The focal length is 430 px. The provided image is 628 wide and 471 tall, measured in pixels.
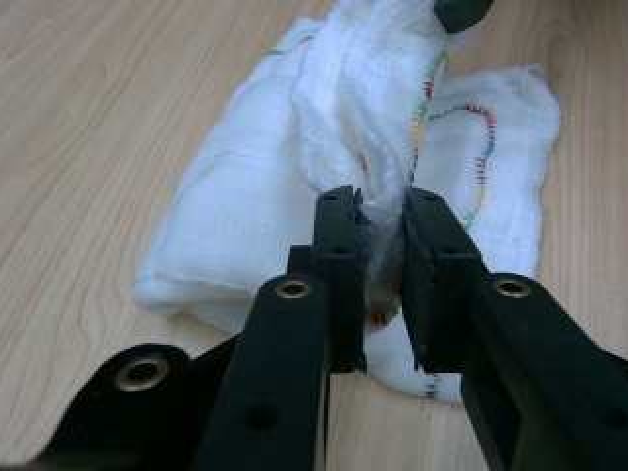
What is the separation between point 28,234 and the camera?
0.634ft

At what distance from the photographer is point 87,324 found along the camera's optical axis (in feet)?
0.550

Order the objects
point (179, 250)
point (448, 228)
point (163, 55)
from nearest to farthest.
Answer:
point (448, 228), point (179, 250), point (163, 55)

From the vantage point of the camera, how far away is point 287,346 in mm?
63

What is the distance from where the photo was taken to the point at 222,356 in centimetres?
7.2

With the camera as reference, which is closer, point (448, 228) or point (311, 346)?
point (311, 346)

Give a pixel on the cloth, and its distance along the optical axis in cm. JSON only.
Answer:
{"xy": [256, 197], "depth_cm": 12.5}

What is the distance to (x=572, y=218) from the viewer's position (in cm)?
16.0

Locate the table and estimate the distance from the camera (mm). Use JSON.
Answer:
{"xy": [50, 128], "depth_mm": 225}

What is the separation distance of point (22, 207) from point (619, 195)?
25.7cm

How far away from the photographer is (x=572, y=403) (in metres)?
0.049

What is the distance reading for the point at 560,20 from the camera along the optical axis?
8.54 inches

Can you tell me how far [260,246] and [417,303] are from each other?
4.8 cm

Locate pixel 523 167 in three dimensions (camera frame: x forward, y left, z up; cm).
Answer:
(16.6, -8.5, 2.7)

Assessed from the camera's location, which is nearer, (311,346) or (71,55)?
(311,346)

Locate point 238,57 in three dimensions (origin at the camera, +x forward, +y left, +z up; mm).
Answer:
(234, 40, 96)

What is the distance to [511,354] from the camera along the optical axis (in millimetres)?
59

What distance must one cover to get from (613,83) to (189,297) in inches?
8.28

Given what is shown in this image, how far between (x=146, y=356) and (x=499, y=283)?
59 millimetres
